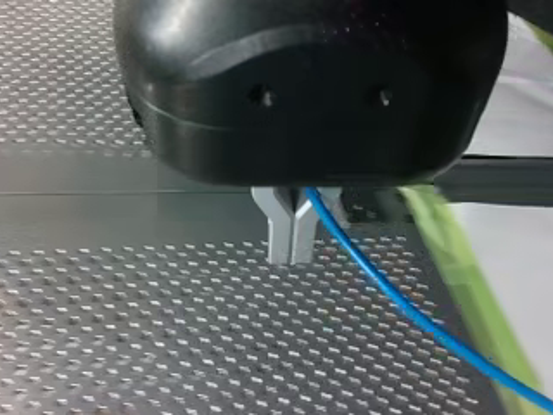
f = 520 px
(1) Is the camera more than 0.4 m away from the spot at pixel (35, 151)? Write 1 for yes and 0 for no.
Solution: 1
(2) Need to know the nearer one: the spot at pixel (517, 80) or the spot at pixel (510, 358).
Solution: the spot at pixel (510, 358)
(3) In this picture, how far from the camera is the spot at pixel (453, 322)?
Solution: 0.546 m
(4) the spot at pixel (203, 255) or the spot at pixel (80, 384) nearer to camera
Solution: the spot at pixel (80, 384)
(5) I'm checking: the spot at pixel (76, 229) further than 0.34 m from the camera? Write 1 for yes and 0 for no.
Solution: 1
